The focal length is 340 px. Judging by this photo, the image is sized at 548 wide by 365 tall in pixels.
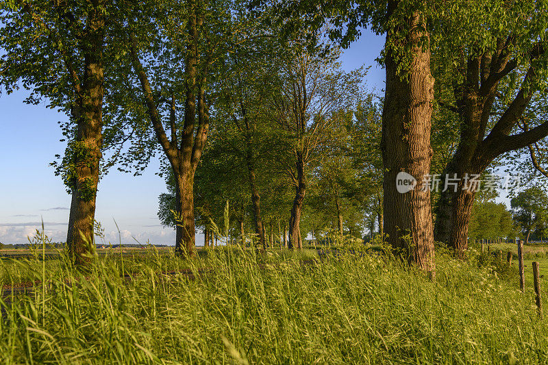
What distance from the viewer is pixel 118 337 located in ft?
7.27

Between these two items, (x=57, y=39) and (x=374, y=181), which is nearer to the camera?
(x=57, y=39)

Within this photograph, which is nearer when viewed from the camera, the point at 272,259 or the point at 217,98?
the point at 272,259

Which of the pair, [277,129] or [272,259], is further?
[277,129]

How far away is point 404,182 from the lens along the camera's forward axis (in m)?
8.35

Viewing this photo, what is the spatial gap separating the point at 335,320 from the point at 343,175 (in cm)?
2597

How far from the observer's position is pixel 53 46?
11344mm

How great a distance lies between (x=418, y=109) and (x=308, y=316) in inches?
264

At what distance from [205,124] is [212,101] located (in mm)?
1916

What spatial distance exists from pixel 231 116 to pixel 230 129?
1005 millimetres

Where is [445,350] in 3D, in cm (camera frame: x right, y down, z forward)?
(165, 162, 329)

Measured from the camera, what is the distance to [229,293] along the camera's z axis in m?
3.64

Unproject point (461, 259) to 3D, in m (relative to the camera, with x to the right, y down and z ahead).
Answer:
(6.14, 2.54, 11.20)

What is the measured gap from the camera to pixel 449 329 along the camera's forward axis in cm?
374

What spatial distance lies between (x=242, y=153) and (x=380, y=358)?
18903mm

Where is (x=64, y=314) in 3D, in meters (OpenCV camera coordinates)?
(-1.40, 0.88, 2.29)

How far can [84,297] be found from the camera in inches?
136

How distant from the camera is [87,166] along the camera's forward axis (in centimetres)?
1181

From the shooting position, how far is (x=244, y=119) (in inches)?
915

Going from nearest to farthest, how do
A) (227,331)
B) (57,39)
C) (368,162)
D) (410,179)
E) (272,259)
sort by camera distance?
(227,331)
(272,259)
(410,179)
(57,39)
(368,162)

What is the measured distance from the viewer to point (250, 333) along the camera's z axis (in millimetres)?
2893

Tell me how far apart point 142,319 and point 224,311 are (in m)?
0.84

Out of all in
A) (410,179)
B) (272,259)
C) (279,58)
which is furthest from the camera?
(279,58)
